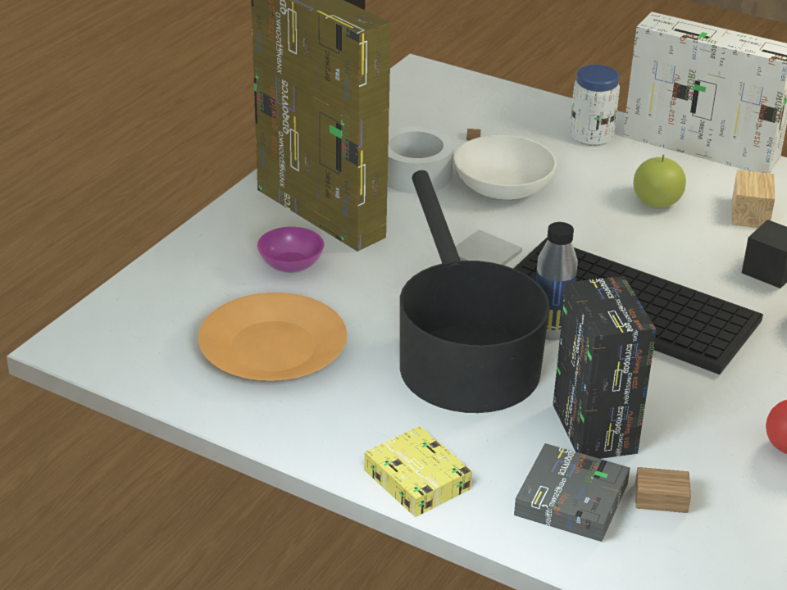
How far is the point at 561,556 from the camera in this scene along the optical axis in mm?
1521

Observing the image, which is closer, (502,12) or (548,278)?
(548,278)

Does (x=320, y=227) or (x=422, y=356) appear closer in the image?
(x=422, y=356)

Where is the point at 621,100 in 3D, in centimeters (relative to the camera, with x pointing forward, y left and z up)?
(424.7, -63.9, 54.5)

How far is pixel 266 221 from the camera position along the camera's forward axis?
202.5 cm

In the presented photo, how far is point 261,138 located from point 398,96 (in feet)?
1.184

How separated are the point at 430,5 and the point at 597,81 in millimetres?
2665

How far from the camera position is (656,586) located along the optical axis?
1490 millimetres

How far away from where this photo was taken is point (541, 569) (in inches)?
59.29

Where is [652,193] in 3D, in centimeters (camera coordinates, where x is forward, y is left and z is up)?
(204.1, -34.8, 13.6)

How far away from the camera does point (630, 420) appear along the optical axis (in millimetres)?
1621

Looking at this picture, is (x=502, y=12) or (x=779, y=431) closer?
(x=779, y=431)

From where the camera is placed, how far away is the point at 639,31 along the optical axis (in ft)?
7.016

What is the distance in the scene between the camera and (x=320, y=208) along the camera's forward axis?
78.49 inches

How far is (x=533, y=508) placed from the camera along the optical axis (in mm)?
1551

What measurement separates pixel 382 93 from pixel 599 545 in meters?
0.641

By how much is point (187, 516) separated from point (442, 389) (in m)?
1.259

